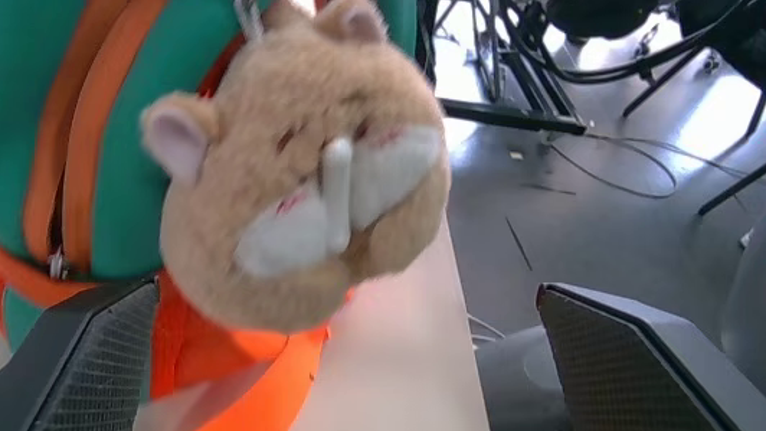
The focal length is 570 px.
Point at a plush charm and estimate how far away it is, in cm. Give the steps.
Pixel: (308, 169)
Endpoints: (162, 257), (422, 79)
Span in pixels = √((422 - 162)² + (257 - 79)²) = 315 px
Real span ≈ 7.0 cm
Distance from the camera = focal length · real span / span in pixels = 570 · 7.0 / 315 = 12.7 cm
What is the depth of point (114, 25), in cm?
12.4
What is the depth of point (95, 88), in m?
0.128
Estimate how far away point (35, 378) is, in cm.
6.5
